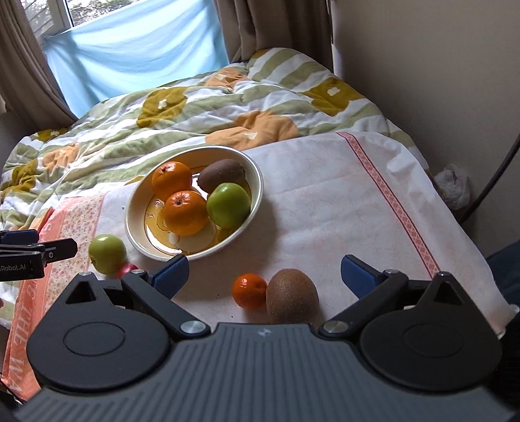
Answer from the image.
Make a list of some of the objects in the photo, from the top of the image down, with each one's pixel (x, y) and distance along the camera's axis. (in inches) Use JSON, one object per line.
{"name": "brown curtain", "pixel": [249, 27], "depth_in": 37.7}
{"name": "blue cloth", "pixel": [143, 44], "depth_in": 43.6}
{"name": "white metal bowl", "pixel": [204, 156], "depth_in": 14.7}
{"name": "brown kiwi", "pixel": [227, 170], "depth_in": 12.4}
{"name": "orange fruit", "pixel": [170, 178], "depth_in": 12.2}
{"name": "clear plastic bag", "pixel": [451, 182], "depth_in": 24.0}
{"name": "green apple", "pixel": [228, 205], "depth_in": 10.6}
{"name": "orange fruit", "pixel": [184, 213], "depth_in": 10.7}
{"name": "green apple", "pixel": [107, 253], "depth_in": 10.0}
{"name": "red radish", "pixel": [127, 267], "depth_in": 10.2}
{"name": "orange fruit", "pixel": [249, 291], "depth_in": 8.7}
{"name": "brown kiwi", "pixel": [292, 297], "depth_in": 8.0}

